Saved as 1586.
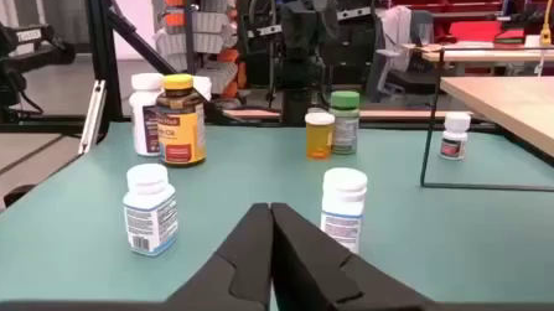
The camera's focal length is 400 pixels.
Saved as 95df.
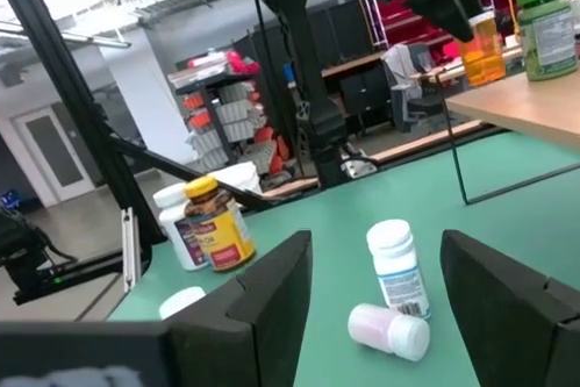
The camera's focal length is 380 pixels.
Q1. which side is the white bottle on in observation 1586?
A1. Left

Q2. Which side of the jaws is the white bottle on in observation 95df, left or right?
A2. Right

